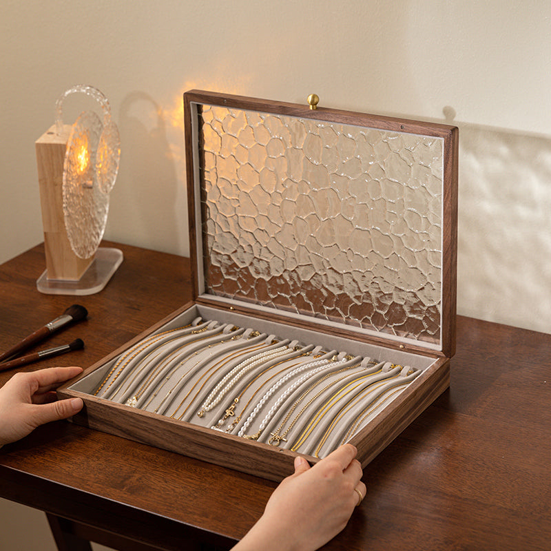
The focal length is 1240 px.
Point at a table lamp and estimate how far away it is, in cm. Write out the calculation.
Position in the image: (77, 198)
Edges: (73, 293), (81, 85)
Span in the image = √((81 - 73)² + (293 - 85)²) = 208 px
True span ≈ 27.9 cm
Depth = focal length · true span / span in the image = 1240 · 27.9 / 208 = 166.3 cm
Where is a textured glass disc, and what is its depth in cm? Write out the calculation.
Position in the image: (85, 187)
Edges: (83, 113), (85, 257)
Span in the image = √((85 - 83)² + (257 - 113)²) = 144 px
True span ≈ 19.1 cm
Depth = focal length · true span / span in the image = 1240 · 19.1 / 144 = 164.5 cm
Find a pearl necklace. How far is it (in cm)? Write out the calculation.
Position in the image: (284, 394)
Edges: (237, 434), (350, 358)
Span in the image = √((350 - 237)² + (434 - 358)²) = 136 px
True span ≈ 15.3 cm
Depth = focal length · true span / span in the image = 1240 · 15.3 / 136 = 139.5 cm
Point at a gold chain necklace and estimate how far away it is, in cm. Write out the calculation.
Position in the image: (211, 374)
Edges: (170, 415), (276, 341)
Span in the image = √((276 - 170)² + (415 - 341)²) = 129 px
True span ≈ 15.3 cm
Depth = focal length · true span / span in the image = 1240 · 15.3 / 129 = 147.1 cm
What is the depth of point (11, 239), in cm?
198.4
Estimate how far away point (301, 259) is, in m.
1.516
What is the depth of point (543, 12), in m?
1.421
